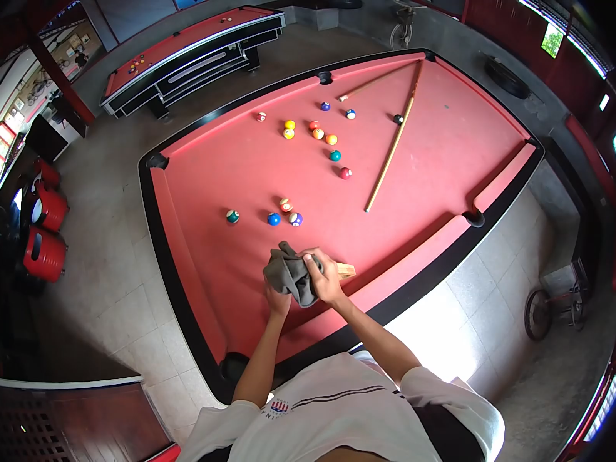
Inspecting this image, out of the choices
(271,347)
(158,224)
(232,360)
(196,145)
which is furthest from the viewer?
(196,145)

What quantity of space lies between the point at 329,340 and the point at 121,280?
181.2 cm

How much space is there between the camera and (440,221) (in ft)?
2.527

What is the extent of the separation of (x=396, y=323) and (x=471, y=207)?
0.879m

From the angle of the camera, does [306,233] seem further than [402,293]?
Yes

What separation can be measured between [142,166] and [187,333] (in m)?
0.829

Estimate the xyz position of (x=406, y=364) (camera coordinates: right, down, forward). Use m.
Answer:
(0.210, 0.276, 0.405)

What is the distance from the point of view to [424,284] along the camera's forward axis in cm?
67.5

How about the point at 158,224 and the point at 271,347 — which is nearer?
the point at 271,347

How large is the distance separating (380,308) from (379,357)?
0.242 metres

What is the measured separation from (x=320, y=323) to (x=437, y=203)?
23.89 inches

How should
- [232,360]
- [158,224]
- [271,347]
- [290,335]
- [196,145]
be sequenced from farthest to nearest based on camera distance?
[196,145]
[158,224]
[232,360]
[290,335]
[271,347]

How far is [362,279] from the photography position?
2.315 feet

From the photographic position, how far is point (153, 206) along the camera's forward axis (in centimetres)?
83.2

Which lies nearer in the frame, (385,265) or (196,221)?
(385,265)

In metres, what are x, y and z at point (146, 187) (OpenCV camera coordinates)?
(-0.720, -0.199, 0.868)

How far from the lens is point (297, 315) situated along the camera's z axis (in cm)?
65.3

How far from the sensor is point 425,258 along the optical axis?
2.303 feet

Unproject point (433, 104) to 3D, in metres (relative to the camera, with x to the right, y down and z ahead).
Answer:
(0.691, -0.677, 1.015)

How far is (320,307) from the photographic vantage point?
2.169 ft

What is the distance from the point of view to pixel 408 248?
2.462ft

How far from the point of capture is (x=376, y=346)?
432 millimetres

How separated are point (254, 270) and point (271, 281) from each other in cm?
24.0
